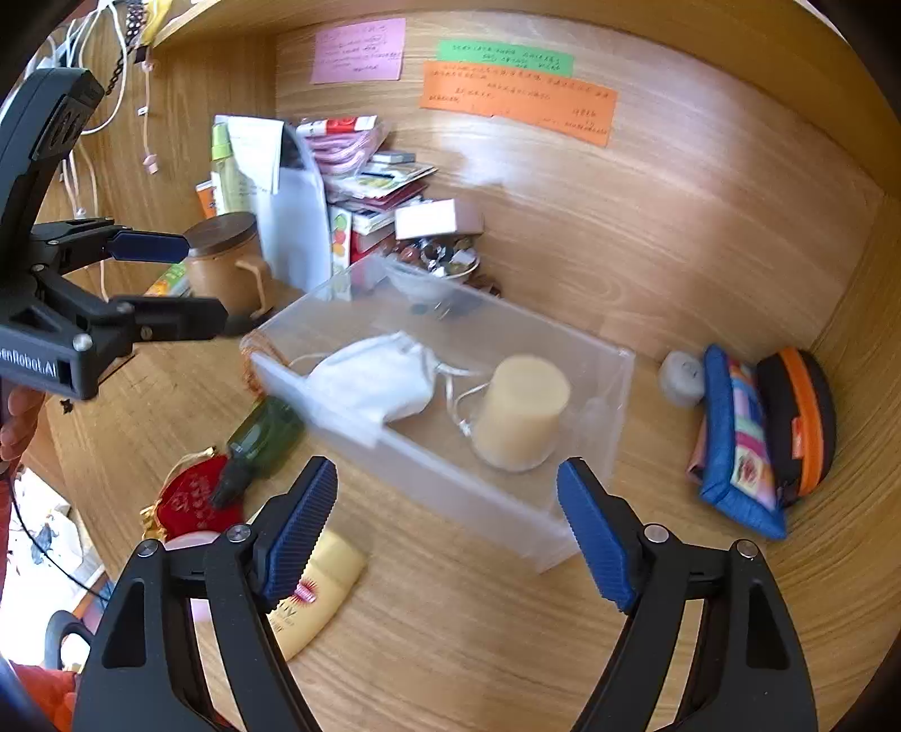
camera depth of the candle	217 millimetres
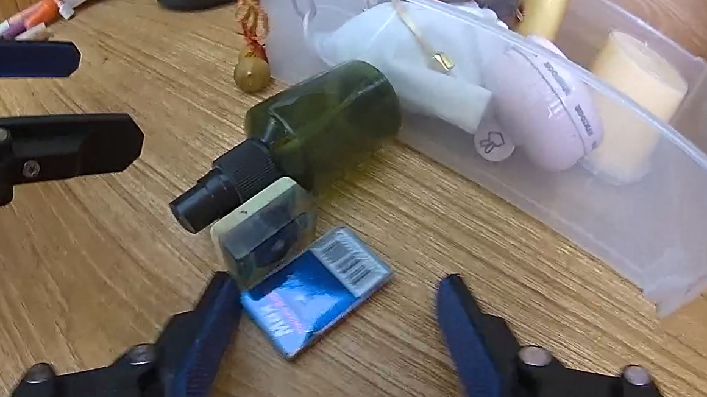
camera depth of the blue packet	119 millimetres
